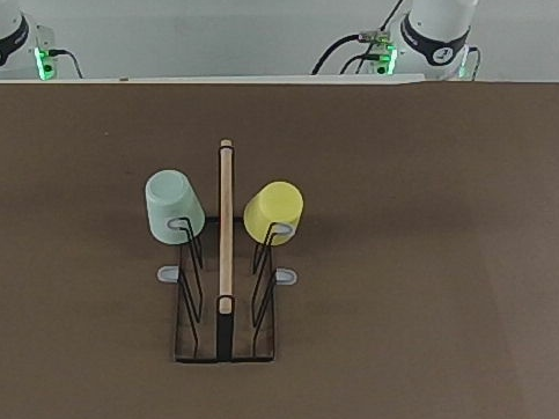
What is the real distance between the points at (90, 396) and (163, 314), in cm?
14.8
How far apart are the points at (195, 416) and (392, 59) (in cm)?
82.8
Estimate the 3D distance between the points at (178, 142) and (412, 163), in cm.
38.1
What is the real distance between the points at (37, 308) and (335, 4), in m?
1.27
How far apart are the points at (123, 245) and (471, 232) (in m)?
0.52
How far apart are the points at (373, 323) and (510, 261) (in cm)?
23.6
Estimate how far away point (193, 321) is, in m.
0.97
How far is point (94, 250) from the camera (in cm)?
104.0
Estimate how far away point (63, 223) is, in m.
1.07
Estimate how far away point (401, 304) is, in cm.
99.7
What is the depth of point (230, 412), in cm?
90.2
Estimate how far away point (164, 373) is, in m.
0.93
